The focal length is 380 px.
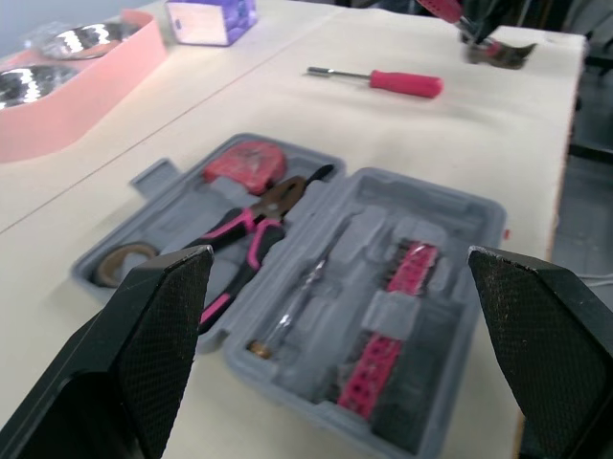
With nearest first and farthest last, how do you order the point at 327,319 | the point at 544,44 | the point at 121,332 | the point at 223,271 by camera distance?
the point at 121,332 < the point at 327,319 < the point at 223,271 < the point at 544,44

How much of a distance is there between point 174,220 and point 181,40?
0.418 meters

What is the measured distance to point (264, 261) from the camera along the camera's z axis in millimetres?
254

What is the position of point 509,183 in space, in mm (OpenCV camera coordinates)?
(177, -39, 330)

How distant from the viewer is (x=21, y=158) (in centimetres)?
38.3

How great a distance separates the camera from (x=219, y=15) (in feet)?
1.790

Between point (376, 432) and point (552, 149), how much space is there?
1.068ft

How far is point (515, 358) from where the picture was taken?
3.18 inches

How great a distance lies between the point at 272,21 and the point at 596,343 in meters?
0.724

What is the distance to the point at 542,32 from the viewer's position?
571mm

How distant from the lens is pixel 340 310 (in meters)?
0.230

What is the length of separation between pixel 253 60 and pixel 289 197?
32.6 cm

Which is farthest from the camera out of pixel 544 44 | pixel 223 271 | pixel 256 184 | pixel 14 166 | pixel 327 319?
pixel 544 44

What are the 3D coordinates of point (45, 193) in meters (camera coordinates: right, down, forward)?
(-0.237, -0.031, 0.340)

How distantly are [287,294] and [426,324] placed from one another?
8.6 cm

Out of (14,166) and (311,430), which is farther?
(14,166)

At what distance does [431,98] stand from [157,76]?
0.364 m

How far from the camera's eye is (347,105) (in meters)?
0.432

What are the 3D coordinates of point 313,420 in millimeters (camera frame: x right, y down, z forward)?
(3, 92, 180)

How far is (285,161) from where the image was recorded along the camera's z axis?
338mm

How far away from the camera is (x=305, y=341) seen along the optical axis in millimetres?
216

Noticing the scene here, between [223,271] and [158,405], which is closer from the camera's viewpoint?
[158,405]

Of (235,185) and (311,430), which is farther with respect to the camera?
(235,185)
